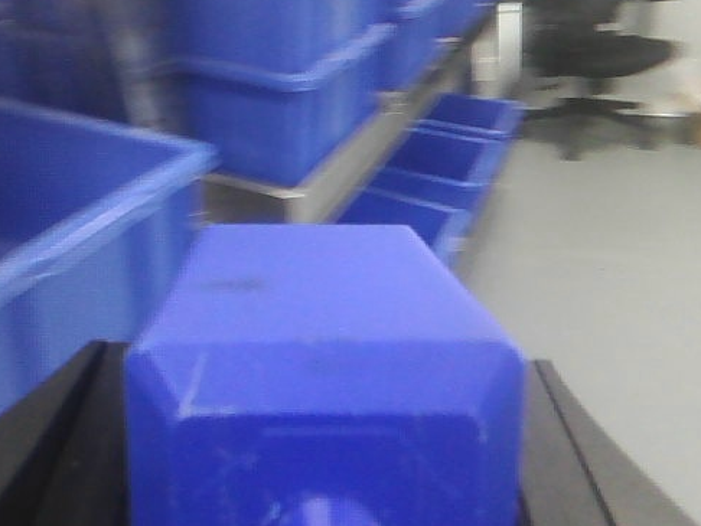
The camera sees the spot at column 172, row 355 at a depth of 7.9 cm.
Ranking the spot at column 342, row 463 and the spot at column 356, row 67 by depth, the farther comes out as the spot at column 356, row 67.
The distance from the camera to the spot at column 594, row 358 exceeds that to the spot at column 294, row 414 by 201.1 cm.
Comparing how far the spot at column 33, row 399 and the spot at column 142, row 150 are from the camera, the nearer is the spot at column 33, row 399.
The actual distance between the spot at column 356, row 67 and the spot at column 294, row 414 is close to 92.4 cm.
